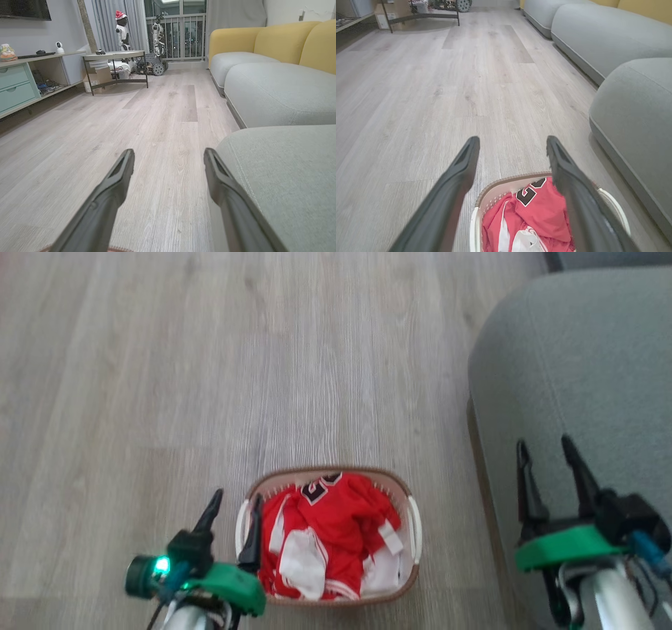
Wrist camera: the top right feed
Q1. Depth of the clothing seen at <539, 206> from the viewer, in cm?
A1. Close to 39.5 cm.

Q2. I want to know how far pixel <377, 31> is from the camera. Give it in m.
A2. That's 1.780 m.

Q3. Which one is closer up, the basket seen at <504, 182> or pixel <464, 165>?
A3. Pixel <464, 165>.

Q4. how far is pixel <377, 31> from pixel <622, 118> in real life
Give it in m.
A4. Estimated: 2.321 m.

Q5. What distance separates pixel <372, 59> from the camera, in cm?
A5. I'd estimate 127.6 cm.

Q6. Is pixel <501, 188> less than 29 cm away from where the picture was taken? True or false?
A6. False.

